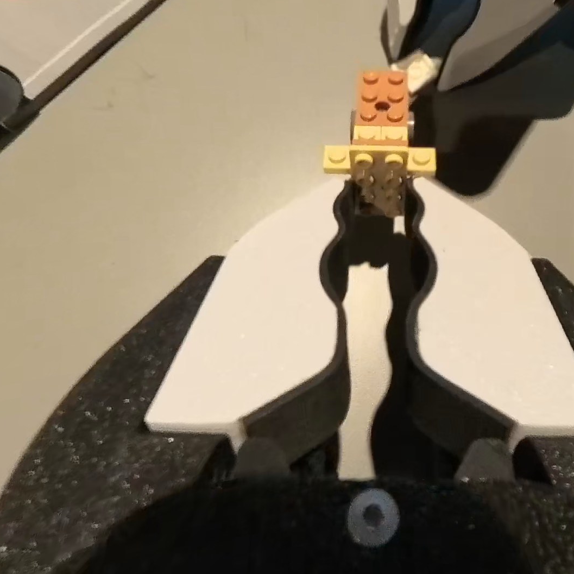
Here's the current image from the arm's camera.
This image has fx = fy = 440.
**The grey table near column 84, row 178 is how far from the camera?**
179 millimeters.

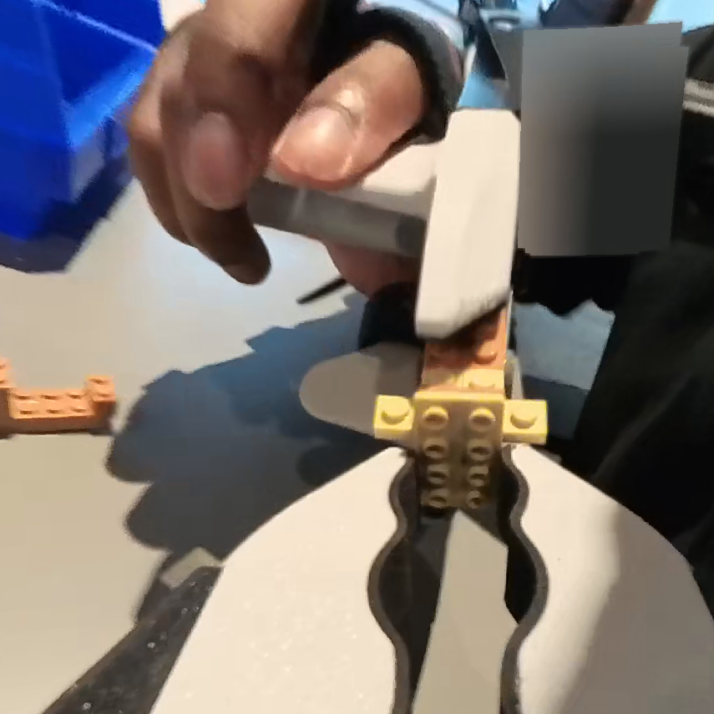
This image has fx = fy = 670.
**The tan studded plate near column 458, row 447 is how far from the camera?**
125 millimeters.

